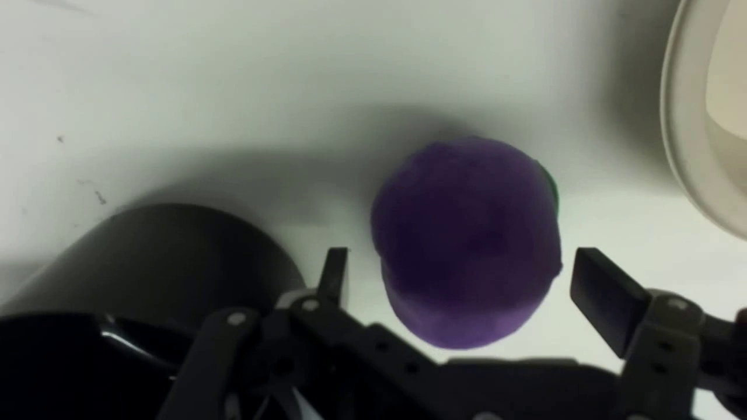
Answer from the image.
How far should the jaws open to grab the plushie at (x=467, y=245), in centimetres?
6.0 centimetres.
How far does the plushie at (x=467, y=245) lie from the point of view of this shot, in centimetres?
13.3 centimetres.
